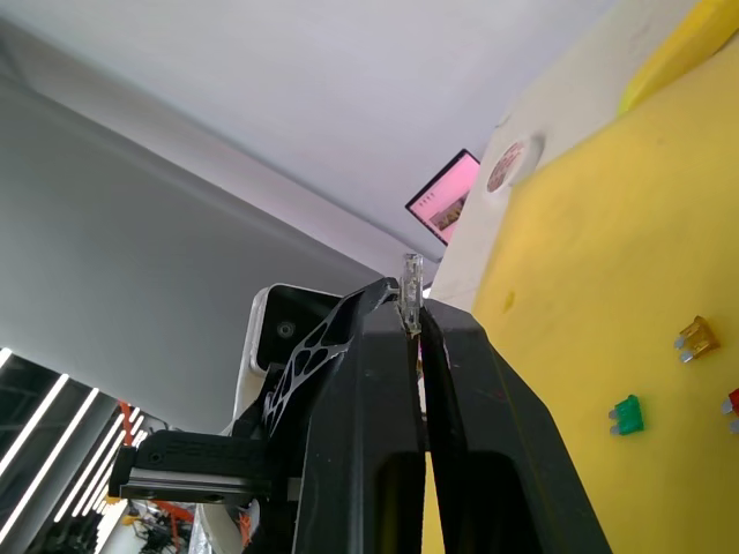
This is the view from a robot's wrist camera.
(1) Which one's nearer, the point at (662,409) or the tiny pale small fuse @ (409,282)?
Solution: the tiny pale small fuse @ (409,282)
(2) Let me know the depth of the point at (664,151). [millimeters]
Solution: 332 millimeters
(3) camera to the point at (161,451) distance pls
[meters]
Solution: 0.12 meters
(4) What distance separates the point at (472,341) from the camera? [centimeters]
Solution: 7 centimeters
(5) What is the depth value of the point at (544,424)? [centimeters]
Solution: 6 centimeters
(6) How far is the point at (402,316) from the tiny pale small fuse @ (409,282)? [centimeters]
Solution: 1 centimeter
